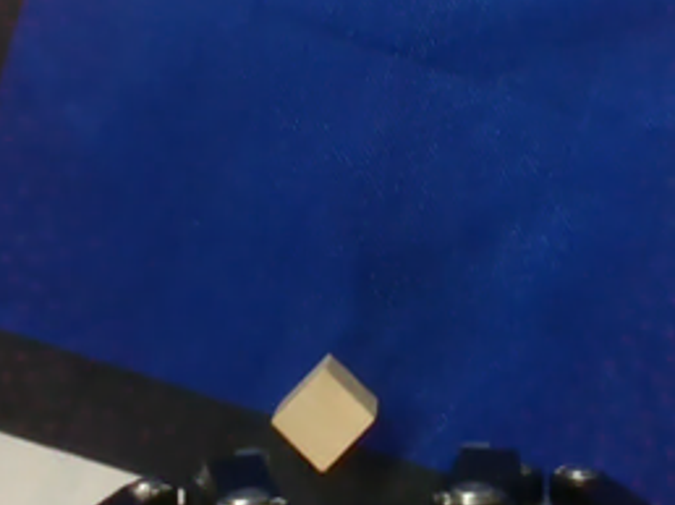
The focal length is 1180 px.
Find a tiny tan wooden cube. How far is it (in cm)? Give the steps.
Location: (325, 414)
Endpoints: (296, 445), (357, 381)
Size in the image = sqrt((357 - 296)^2 + (445 - 381)^2) = 88 px
Actual size ≈ 2.2 cm
Distance = focal length * actual size / size in the image = 1180 * 2.2 / 88 = 29.5 cm
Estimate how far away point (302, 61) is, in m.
0.319
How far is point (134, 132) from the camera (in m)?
0.319
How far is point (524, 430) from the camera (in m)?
0.319
